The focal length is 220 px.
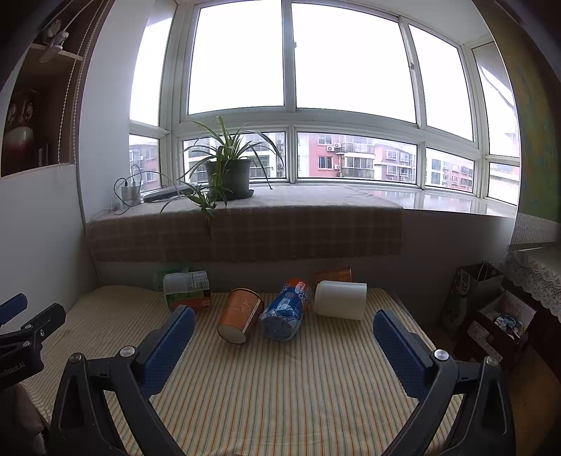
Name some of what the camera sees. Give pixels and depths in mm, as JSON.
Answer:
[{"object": "striped tabletop", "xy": [298, 386], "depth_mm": 263}, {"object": "orange cup", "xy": [240, 314], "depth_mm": 346}, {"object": "blue can", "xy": [286, 312], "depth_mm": 343}]

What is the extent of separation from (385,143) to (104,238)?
5.022ft

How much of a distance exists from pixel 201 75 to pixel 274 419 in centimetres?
154.1

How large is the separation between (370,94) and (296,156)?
26.84 inches

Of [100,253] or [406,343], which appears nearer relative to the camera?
[406,343]

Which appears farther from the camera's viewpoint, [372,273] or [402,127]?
[402,127]

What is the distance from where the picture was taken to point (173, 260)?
0.520 meters

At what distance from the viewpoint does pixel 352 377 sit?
0.877 feet

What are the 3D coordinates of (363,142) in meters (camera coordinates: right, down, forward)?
(0.511, -0.635, 1.178)

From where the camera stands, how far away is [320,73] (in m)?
1.012

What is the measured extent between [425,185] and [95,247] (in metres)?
1.827

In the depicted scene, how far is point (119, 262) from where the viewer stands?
52.1 cm

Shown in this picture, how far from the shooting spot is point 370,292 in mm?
489

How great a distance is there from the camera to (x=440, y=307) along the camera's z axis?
627mm

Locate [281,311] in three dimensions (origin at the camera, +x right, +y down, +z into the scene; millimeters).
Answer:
(-1, 110, 342)

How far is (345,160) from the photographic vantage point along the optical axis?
121.8cm

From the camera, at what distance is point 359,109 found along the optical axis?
43.59 inches

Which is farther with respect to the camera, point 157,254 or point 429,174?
point 429,174
